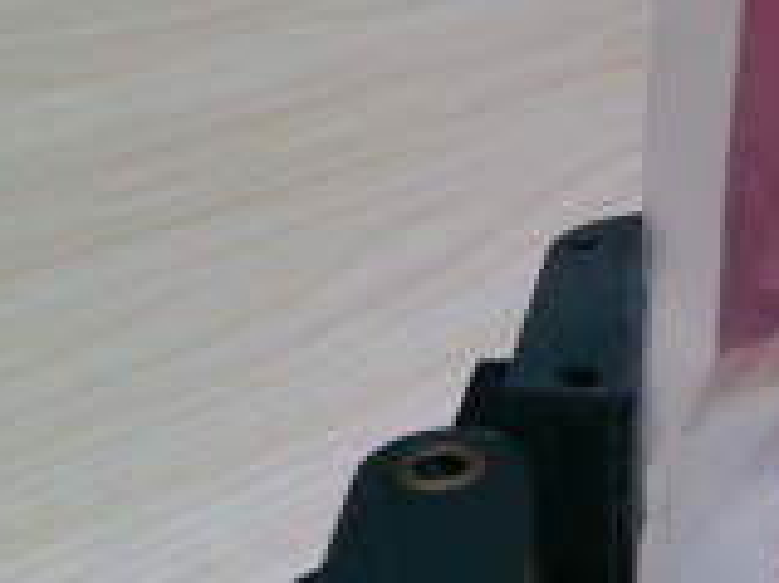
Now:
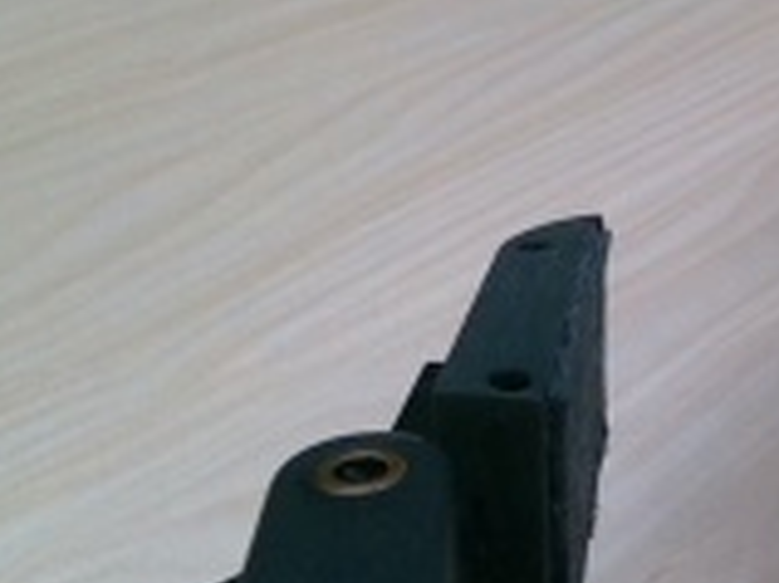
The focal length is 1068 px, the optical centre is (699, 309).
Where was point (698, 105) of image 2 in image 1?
out of view
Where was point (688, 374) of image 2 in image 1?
out of view
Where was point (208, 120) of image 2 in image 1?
[469, 169]
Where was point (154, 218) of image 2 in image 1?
[418, 265]
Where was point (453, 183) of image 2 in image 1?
hidden
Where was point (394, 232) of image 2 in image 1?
hidden
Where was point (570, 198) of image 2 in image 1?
out of view
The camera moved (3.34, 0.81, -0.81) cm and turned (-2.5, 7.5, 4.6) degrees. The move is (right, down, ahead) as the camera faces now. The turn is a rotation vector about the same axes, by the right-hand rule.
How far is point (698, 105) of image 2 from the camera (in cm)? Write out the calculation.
Match in image 1: out of view, so can't triangulate
Depth by eye ~ 37.9 cm
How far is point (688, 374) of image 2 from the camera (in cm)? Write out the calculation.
Match in image 1: out of view, so can't triangulate
Depth by eye ~ 29.5 cm
